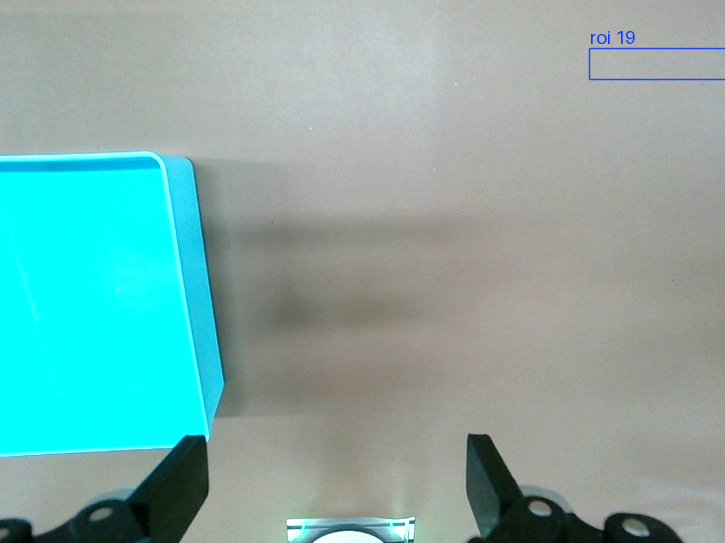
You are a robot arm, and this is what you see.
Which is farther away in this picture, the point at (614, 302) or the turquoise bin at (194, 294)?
I think the point at (614, 302).
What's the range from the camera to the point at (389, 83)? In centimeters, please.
Looks like 47.6 centimeters.
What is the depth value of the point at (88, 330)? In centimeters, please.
Roughly 55.5 centimeters.
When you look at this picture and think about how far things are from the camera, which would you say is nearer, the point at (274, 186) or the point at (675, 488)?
The point at (274, 186), it seems.
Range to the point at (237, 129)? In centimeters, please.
48.5 centimeters, roughly.
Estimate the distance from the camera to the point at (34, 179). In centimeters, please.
I'd estimate 49.3 centimeters.
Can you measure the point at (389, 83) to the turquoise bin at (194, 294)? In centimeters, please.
Roughly 31.3 centimeters.
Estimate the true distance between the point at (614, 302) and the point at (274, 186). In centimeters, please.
They're about 45.9 centimeters apart.
